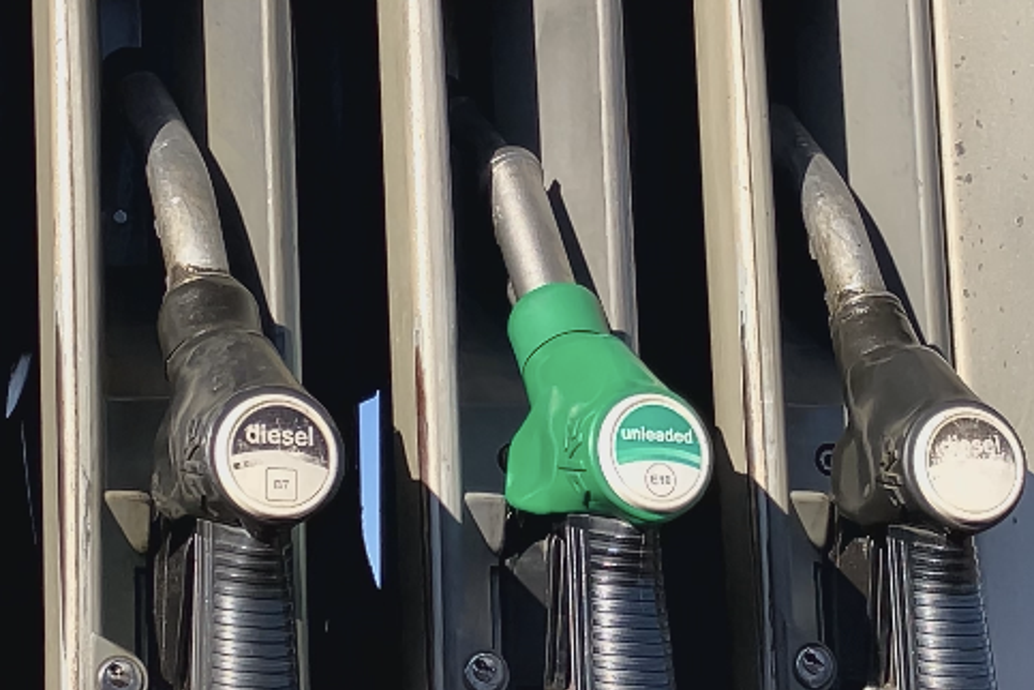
Based on this photo, what's the distance between the black rubber nozzle cover near x=208, y=388 and the surface at x=568, y=588? A rough figure will do.
Answer: Roughly 18 centimeters.
Based on this photo, what's the distance between the unleaded petrol nozzle near x=585, y=446 and the diesel nozzle near x=219, y=440? A rough figure will do.
Answer: Roughly 15 centimeters.
Based on this photo, what's the distance between the green rubber nozzle cover near x=596, y=418 and the black fuel nozzle near x=893, y=378? A rough figure will do.
Answer: Roughly 14 centimeters.
Based on this photo, what's the distance between the surface at x=1009, y=275 and the surface at x=733, y=153? A rough figure will do.
Answer: Roughly 17 centimeters.
How far does the camera sit from the black fuel nozzle near x=893, y=378? A rough figure will do.
Answer: Roughly 113 centimeters.
Where along the depth axis is the diesel nozzle near x=219, y=440, counting from the camera? A rough figure will do.
Answer: Roughly 103 centimeters.
Report the depth value at the surface at x=977, y=457. A rough figure will do.
Answer: Roughly 109 centimeters.
From where this photo was taken, how far away is the green rubber nozzle cover near x=596, y=418? A rough figure will do.
Answer: Roughly 108 centimeters.
